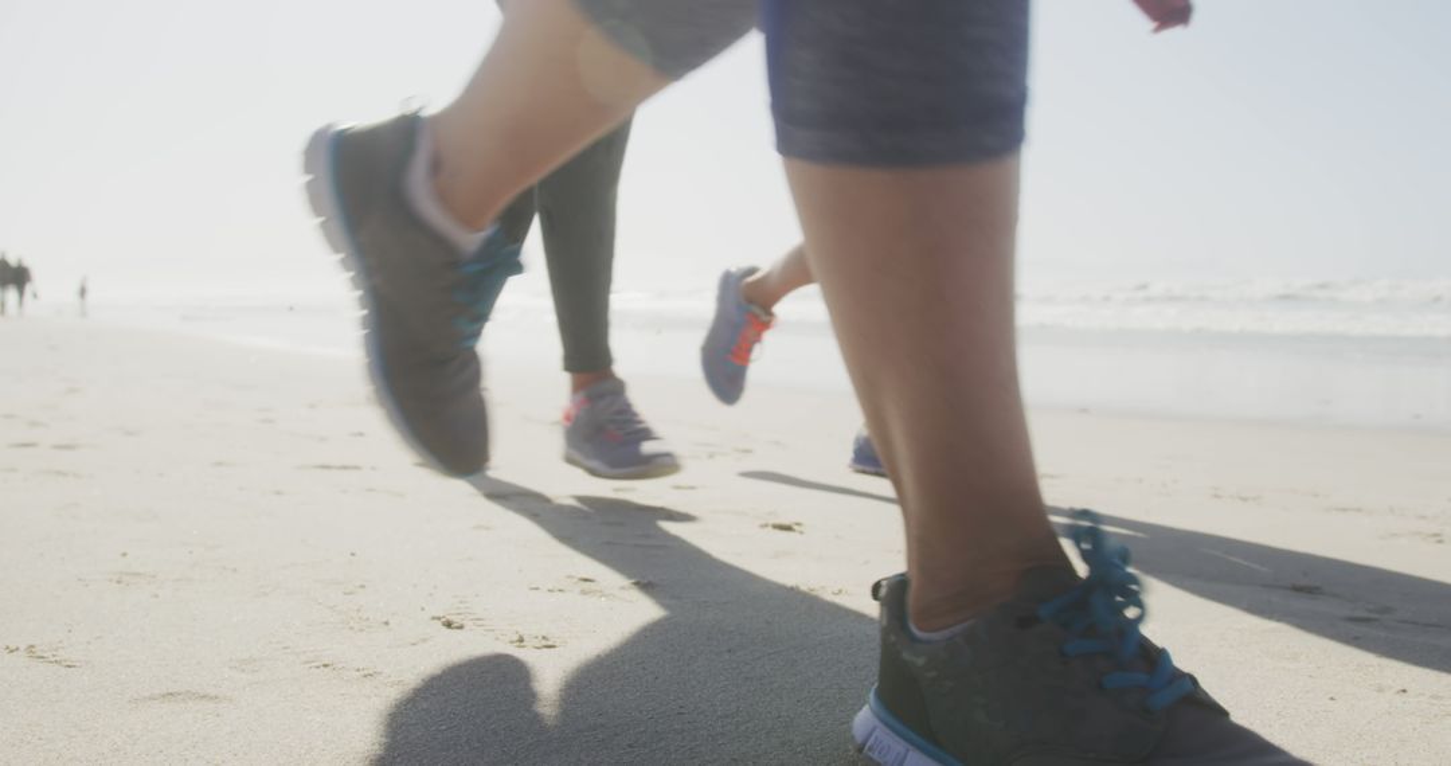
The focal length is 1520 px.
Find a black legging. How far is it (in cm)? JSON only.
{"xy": [578, 245], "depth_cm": 183.2}
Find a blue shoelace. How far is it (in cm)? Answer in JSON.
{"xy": [1111, 617], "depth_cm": 89.6}
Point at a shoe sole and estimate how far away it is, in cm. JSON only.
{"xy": [355, 273], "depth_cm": 108.0}
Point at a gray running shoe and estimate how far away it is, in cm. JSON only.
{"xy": [411, 289], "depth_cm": 106.2}
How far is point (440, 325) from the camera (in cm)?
108.4
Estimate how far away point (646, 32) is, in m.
0.946
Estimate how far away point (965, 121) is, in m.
0.856
